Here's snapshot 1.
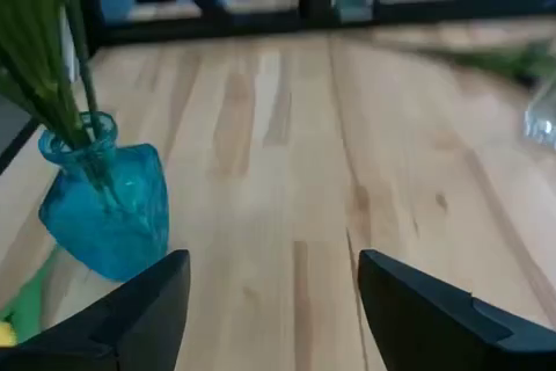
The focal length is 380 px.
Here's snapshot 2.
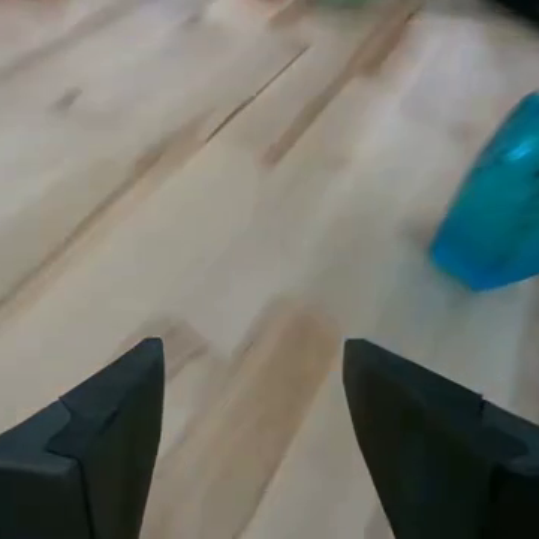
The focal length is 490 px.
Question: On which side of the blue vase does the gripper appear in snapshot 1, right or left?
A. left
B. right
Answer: B.

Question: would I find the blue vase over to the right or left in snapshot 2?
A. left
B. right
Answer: B.

